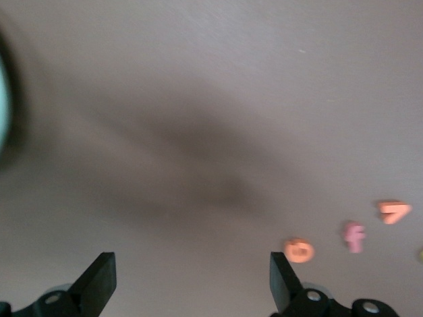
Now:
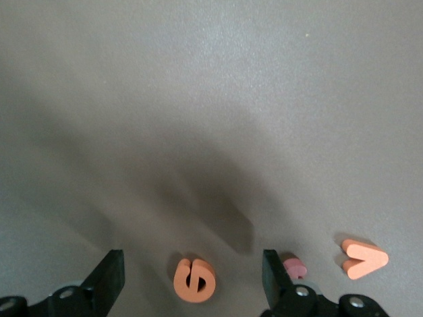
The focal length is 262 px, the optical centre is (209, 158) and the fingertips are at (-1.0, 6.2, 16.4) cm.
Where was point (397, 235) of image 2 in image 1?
[417, 189]
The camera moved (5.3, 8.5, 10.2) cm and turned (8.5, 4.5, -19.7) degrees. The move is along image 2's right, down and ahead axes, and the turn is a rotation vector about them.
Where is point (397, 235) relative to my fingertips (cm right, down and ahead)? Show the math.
Same point in image 1: (417, 189)
Lens distortion: small
Corrected for the turn = (417, 189) rotated by (-8.5, -4.5, 19.7) degrees = (366, 291)
Disparity in y = 291 − 235 = 56 px
Pixels from centre = 291 − 158 = 133 px
Depth = (focal length × move down − pixels from centre × move ahead) / disparity = (262 × 8.5 − 133 × 10.2) / 56 = (2227 − 1356.6) / 56 = 870.4 / 56 = 15.5 cm
Right of the camera = (x − centre x) × depth / focal length = (397 − 209) × 15.5 / 262 = 11.1 cm
Down from the camera = (y − centre y) × depth / focal length = (235 − 158) × 15.5 / 262 = 4.6 cm
From the fingertips = (right, down, depth) − fingertips = (11.1, 4.6, 15.5) − (-1.0, 6.2, 16.4) = (12.1, -1.6, -0.9) cm
Between the fingers? no
